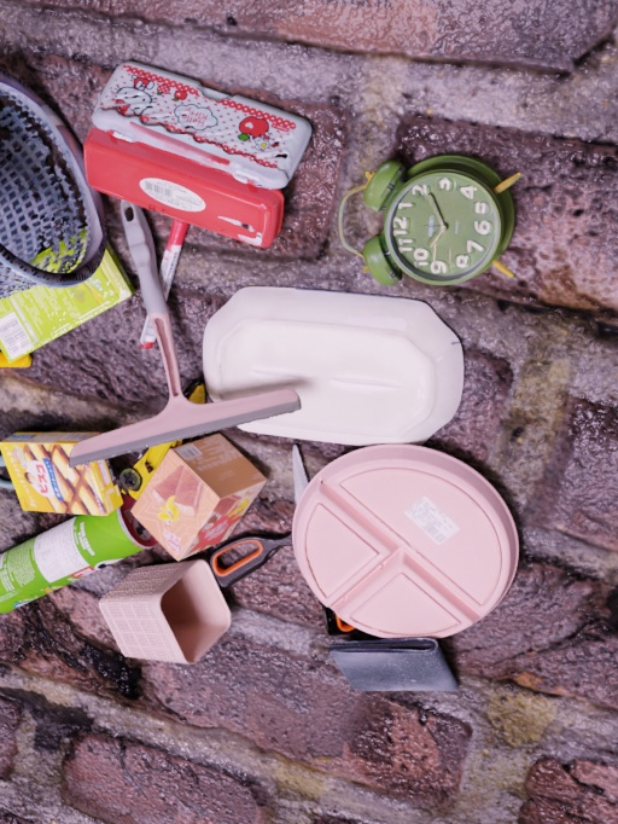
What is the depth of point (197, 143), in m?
1.007
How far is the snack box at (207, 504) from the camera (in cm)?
116.1
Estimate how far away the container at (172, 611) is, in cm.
124.1
